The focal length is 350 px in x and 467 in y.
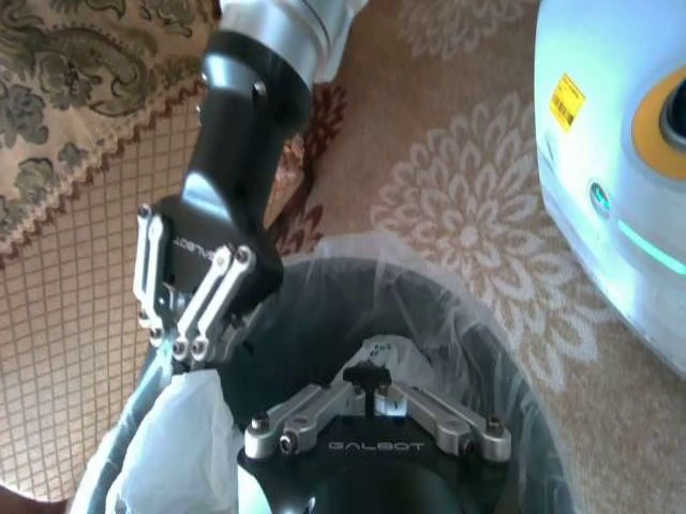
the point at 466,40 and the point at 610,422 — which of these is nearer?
the point at 610,422

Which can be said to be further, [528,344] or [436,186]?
[436,186]

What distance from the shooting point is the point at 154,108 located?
469mm

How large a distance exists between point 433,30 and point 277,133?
0.720m

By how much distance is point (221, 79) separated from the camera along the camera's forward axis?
0.233 m

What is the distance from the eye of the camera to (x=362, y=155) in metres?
0.809

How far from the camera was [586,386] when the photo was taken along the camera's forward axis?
0.414 m

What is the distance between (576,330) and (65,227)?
718 mm

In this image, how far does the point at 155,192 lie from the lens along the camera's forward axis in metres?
0.531

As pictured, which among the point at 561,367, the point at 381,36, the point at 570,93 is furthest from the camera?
the point at 381,36

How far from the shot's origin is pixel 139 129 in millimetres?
472

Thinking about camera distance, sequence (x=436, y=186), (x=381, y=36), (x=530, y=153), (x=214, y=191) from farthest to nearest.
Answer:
(x=381, y=36), (x=436, y=186), (x=530, y=153), (x=214, y=191)

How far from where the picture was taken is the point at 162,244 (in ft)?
0.740

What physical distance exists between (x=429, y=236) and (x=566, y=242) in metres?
0.212

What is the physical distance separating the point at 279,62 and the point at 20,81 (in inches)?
15.74

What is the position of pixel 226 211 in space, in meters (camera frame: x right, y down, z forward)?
(-0.076, -0.024, 0.222)

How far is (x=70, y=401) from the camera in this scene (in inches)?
30.03

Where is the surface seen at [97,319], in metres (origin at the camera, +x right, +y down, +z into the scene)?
(-0.501, 0.089, 0.696)

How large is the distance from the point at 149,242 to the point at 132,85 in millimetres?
313

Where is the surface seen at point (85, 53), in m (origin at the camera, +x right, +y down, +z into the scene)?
(-0.321, -0.192, 0.426)

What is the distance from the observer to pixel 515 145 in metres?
0.590

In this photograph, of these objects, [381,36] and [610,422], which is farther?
[381,36]

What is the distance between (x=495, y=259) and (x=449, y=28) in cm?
47.5
